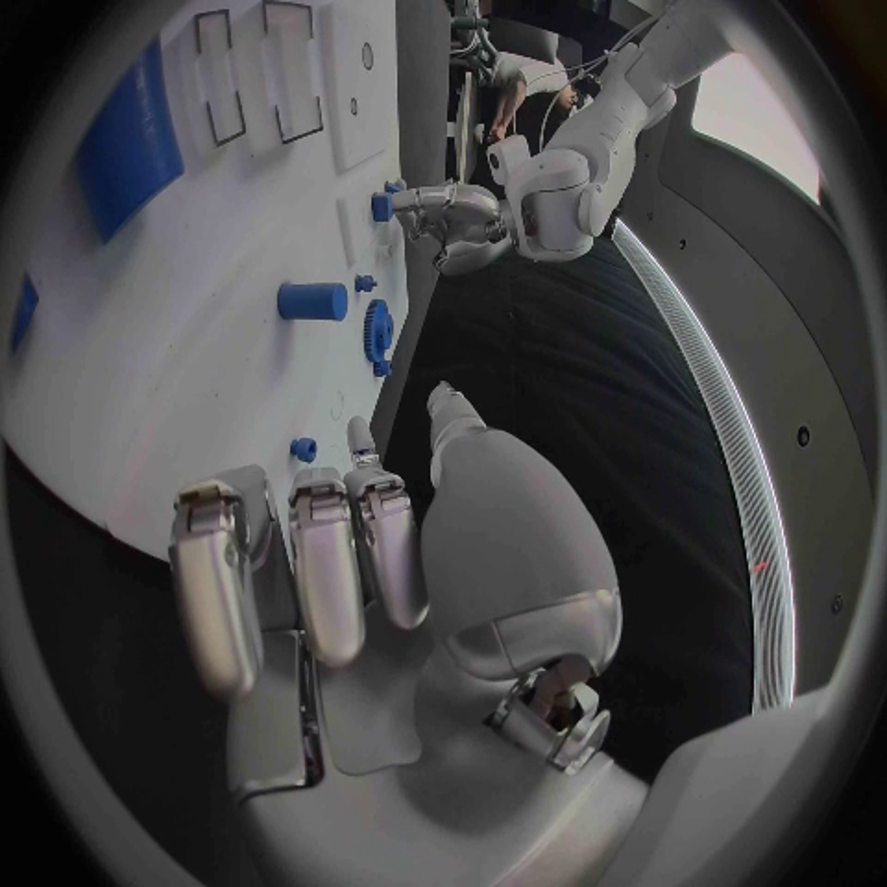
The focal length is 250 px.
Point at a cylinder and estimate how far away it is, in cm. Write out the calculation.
Location: (311, 302)
Opposite edges: (312, 283), (312, 320)
Size in pixels = 320 − 283 = 37 px
Actual size ≈ 1.6 cm
Distance = focal length × actual size ÷ size in pixels = 250 × 1.6 ÷ 37 = 10.8 cm
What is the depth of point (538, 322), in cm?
110.2
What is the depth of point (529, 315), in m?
1.121
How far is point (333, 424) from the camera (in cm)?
22.2
